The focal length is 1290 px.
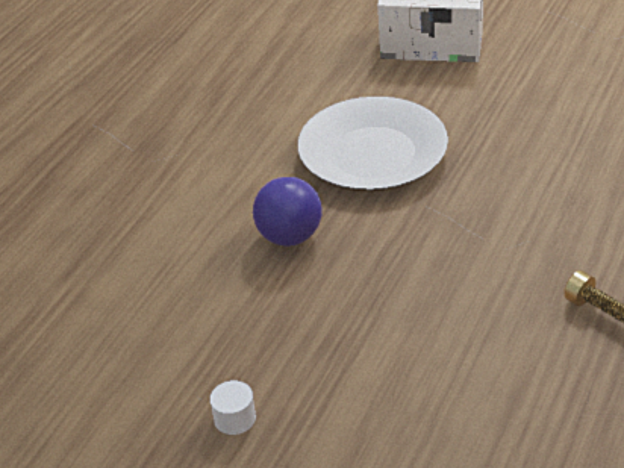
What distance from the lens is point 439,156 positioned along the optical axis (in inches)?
52.07

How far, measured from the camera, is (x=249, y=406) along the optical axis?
1.086 meters

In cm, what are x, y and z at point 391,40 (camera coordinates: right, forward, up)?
(9.1, 147.8, 22.4)

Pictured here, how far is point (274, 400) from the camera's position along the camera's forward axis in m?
1.121

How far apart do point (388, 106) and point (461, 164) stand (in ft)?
0.377

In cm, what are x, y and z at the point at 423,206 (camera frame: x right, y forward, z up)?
(11.2, 129.5, 2.7)

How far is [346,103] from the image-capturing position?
140.5 centimetres

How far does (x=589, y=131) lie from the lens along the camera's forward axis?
1367 mm

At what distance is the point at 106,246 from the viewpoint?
1.288 meters

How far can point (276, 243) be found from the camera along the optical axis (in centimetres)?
124.7

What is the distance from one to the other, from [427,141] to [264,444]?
417mm

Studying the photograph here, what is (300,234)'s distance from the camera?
4.046 feet

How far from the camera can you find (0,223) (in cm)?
132.7

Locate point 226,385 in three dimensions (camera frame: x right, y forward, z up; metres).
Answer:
(-0.071, 1.101, -0.127)
